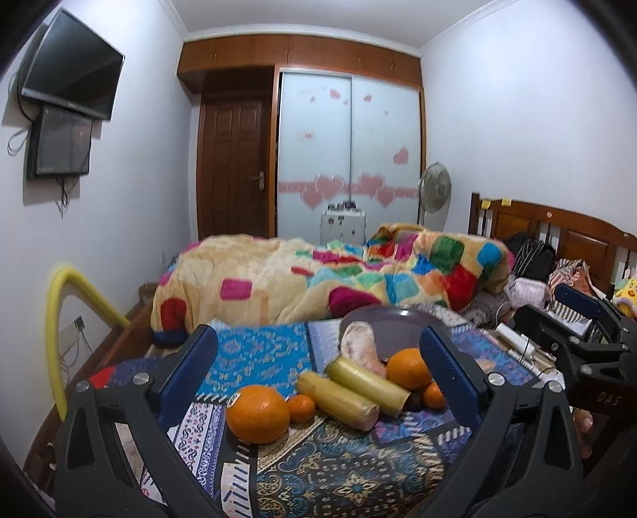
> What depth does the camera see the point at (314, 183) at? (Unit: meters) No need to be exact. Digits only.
2.20
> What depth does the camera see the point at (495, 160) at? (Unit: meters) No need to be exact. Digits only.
1.34
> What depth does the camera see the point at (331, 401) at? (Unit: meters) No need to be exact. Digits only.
0.23
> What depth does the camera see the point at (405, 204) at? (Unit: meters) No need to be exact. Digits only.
2.35
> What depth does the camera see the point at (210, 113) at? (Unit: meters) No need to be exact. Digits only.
2.33
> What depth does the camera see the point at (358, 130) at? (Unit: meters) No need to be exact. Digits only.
2.10
